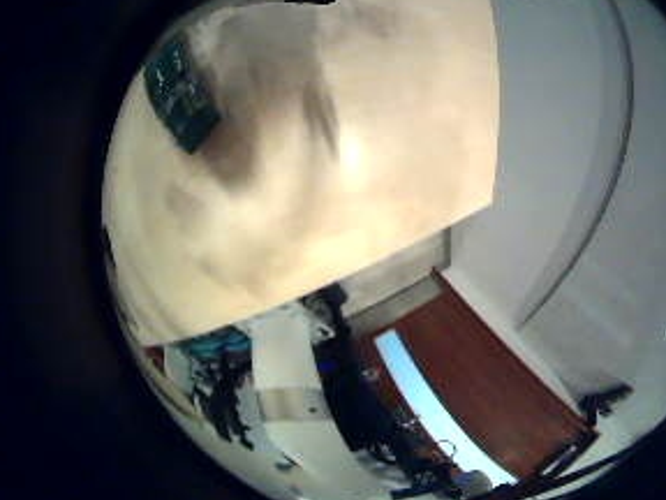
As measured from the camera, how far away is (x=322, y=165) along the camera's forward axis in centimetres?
12.8

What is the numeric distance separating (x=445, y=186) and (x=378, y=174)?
8.0 cm

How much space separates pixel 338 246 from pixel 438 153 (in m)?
0.13

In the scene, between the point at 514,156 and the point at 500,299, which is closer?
the point at 514,156

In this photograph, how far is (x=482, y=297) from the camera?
974 millimetres

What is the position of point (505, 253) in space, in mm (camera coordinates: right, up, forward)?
(850, -65, 594)

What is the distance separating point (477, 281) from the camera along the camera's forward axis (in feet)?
3.20

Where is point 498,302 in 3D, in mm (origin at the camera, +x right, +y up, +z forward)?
(1049, -434, 810)

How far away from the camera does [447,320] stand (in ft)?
3.73

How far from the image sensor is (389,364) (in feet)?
3.90

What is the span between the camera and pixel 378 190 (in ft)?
0.48

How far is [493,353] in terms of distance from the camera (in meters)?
0.76

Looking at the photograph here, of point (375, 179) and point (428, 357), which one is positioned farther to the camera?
point (428, 357)

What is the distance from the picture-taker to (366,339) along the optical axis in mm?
1424

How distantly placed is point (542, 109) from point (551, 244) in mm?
524

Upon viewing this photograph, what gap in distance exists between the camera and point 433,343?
1099mm

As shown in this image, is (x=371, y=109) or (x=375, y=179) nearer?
(x=371, y=109)

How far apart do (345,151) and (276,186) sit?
0.06m

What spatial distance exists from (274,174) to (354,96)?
0.08m

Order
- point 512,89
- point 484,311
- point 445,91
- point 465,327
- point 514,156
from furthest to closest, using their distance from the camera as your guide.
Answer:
point 465,327, point 484,311, point 514,156, point 512,89, point 445,91

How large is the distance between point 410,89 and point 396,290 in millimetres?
1591

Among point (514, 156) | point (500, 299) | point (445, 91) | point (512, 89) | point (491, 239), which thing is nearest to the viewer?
point (445, 91)

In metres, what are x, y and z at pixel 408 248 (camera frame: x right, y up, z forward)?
(0.536, -0.004, 1.198)
